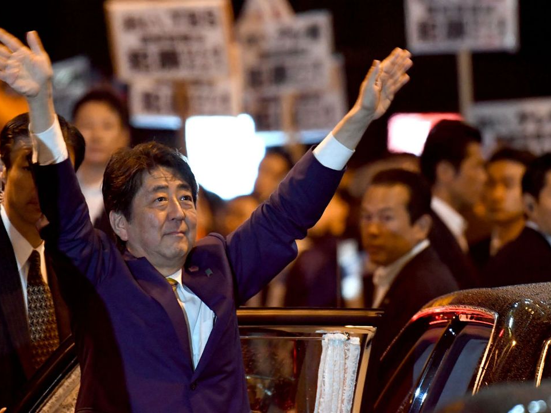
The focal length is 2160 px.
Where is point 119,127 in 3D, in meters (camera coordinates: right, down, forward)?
(-1.01, -0.51, 13.92)

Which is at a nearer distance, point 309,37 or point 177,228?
point 177,228

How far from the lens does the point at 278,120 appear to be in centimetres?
2774

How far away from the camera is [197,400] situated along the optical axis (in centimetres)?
692

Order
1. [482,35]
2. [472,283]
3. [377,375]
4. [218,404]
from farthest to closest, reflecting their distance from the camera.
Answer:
1. [482,35]
2. [472,283]
3. [377,375]
4. [218,404]

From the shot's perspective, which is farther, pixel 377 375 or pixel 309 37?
pixel 309 37

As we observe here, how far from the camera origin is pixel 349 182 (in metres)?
26.5

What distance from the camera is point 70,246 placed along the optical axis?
6.83 m

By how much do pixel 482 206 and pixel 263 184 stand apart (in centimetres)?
287

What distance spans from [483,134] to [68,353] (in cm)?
1878

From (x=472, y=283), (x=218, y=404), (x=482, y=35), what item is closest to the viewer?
(x=218, y=404)

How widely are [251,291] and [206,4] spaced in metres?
14.4

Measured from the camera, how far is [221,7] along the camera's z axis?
21715 mm

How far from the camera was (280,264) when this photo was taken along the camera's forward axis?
7.59 metres

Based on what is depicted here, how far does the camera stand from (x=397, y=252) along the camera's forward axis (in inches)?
494

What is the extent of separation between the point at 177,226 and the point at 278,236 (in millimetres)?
467

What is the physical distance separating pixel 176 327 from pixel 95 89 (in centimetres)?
736

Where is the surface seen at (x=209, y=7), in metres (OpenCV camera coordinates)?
(-0.67, -2.02, 21.87)

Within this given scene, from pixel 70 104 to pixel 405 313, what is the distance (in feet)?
48.8

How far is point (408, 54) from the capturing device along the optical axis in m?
7.66

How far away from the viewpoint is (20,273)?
8524mm

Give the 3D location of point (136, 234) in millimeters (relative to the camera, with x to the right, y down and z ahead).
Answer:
(-473, 96, 7313)

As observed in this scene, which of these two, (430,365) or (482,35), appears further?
(482,35)
